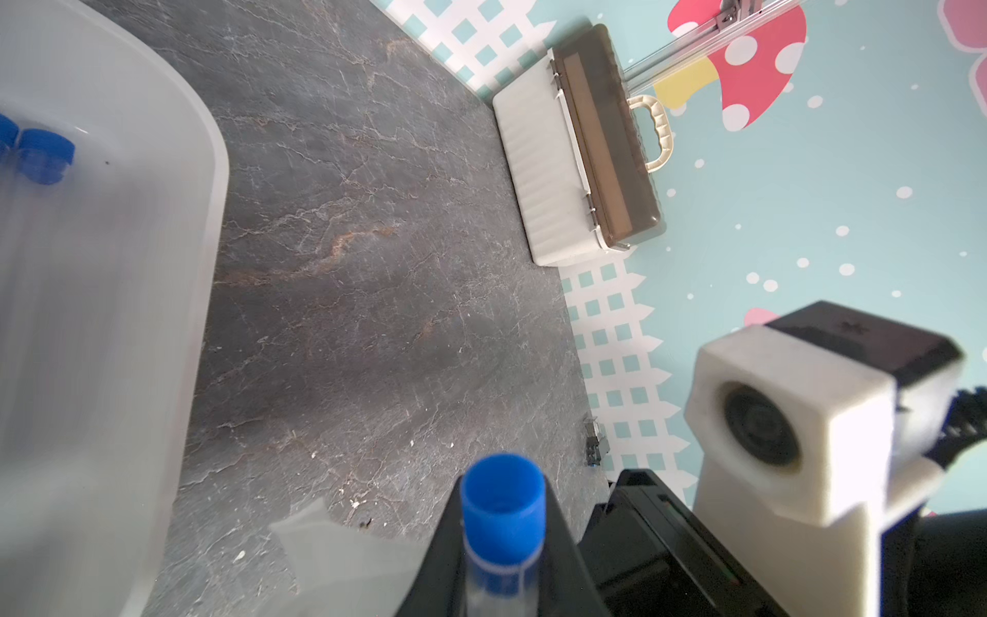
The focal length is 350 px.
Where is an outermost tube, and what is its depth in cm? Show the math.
Pixel: (501, 491)
Edge pixels: (462, 509), (545, 509)
Span in pixels = 545 - 462 = 83 px
Actual span ≈ 1.6 cm
Distance from the camera = focal length × actual span / span in pixels = 350 × 1.6 / 83 = 6.7 cm
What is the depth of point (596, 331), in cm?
73.1
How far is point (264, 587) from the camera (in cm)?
19.3
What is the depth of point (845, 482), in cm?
7.0
